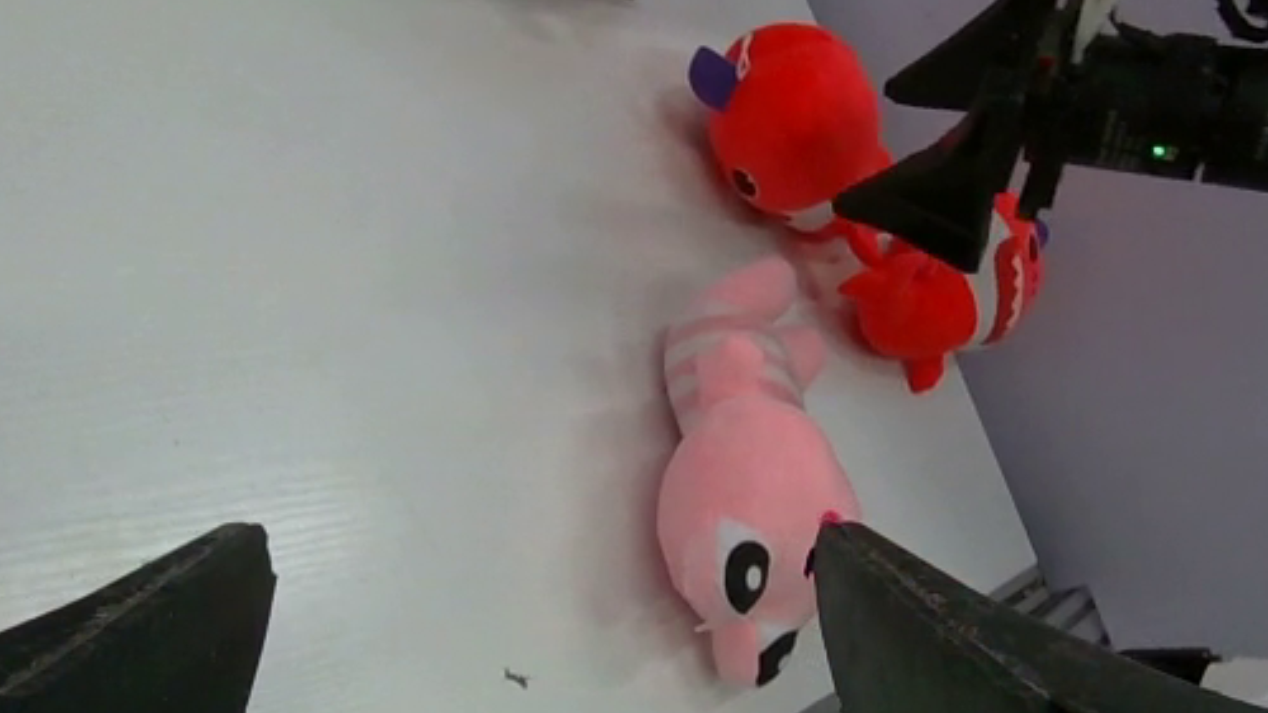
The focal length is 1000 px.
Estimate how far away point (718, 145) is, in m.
0.60
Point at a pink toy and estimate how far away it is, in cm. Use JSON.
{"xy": [756, 480], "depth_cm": 41.3}
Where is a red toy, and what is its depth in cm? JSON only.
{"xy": [919, 308], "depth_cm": 64.9}
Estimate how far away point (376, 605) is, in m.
0.36
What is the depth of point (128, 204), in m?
0.35
